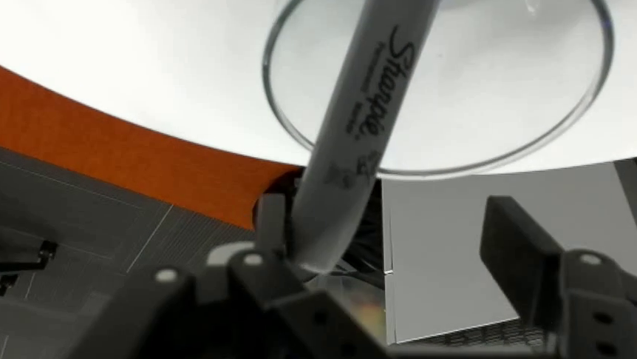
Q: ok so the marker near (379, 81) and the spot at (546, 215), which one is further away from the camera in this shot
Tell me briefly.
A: The spot at (546, 215), I'd say.
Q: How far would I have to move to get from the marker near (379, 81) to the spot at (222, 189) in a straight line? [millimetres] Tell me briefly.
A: Roughly 1577 mm.
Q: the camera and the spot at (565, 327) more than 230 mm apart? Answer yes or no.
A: no
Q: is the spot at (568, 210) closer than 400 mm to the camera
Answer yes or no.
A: no
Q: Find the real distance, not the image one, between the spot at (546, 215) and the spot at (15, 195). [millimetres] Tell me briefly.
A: My estimate is 1652 mm.
